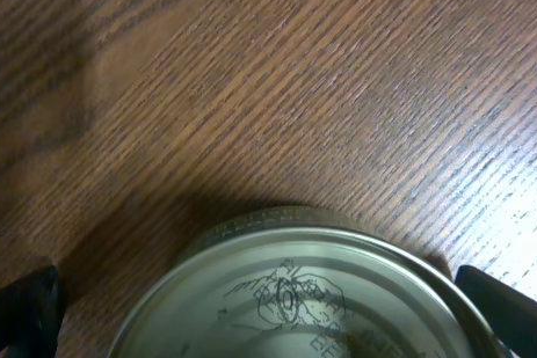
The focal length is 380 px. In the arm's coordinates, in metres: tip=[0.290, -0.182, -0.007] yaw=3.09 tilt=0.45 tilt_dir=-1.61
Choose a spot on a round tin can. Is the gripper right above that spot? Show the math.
Round tin can: pixel (287, 286)
Where the gripper would land: (257, 286)
Error right in the picture ≈ 0.006 m
Error up in the picture ≈ 0.009 m
Picture right, in the arm's axes = (cos(yaw), sin(yaw)) = (cos(3.09), sin(3.09)) = (-0.999, 0.052)
Picture up, in the arm's axes = (-sin(yaw), cos(yaw)) = (-0.052, -0.999)
Move = error right × picture right + error up × picture up = 0.006 × (-0.999, 0.052) + 0.009 × (-0.052, -0.999) = (-0.006, -0.009) m
Goal = tip + move = (0.290, -0.182) + (-0.006, -0.009) = (0.284, -0.191) m
Distance to move = √((-0.006)² + (-0.009)²) = 0.011 m
Lined up (within 0.02 m)? 0.011 < 0.02, so yes
